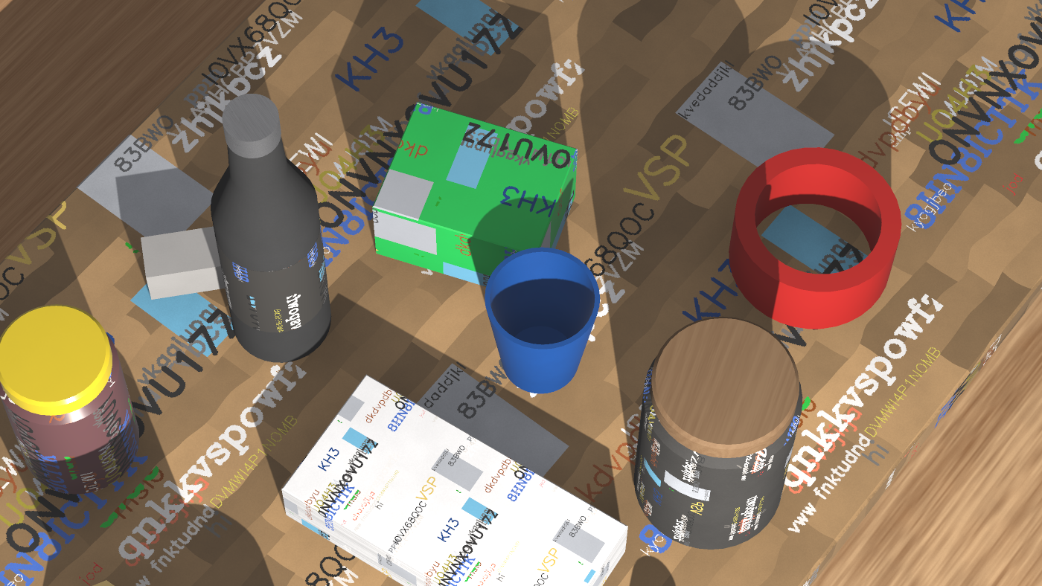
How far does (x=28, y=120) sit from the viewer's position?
1.933 metres

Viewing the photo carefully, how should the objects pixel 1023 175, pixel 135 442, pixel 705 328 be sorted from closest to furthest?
pixel 705 328 → pixel 135 442 → pixel 1023 175

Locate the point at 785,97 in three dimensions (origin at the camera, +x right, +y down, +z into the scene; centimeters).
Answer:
(16.8, -12.5, 167.3)

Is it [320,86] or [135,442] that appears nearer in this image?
[135,442]

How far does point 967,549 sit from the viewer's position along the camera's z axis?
2.256 metres

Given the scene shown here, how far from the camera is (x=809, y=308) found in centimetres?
157.3

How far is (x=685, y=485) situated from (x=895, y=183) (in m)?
0.296

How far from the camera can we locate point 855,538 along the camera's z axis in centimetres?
226.0

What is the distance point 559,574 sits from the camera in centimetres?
147.8

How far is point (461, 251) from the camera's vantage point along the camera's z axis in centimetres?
157.8

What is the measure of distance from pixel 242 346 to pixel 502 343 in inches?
6.70

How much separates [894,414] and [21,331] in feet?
1.685

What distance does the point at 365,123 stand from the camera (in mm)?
1661

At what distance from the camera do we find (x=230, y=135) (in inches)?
54.61

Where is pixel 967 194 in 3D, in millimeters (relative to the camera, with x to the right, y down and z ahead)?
(278, -61, 1641)

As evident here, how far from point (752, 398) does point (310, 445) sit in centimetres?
28.7

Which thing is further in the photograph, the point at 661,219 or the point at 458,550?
the point at 661,219
